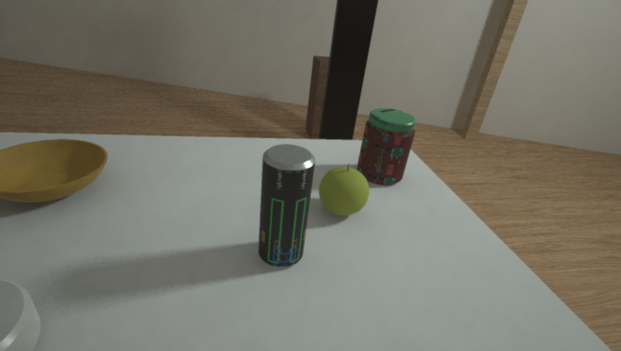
distance the can @ column 285, row 204 to the point at column 150, row 299	161mm
distance from camera to the bowl @ column 48, row 169	505mm
the point at column 170, row 243 depth	408mm
camera depth of the can @ column 285, row 204	346mm
3D distance between the jar @ column 386, row 145 and the bowl @ column 48, row 169	504mm
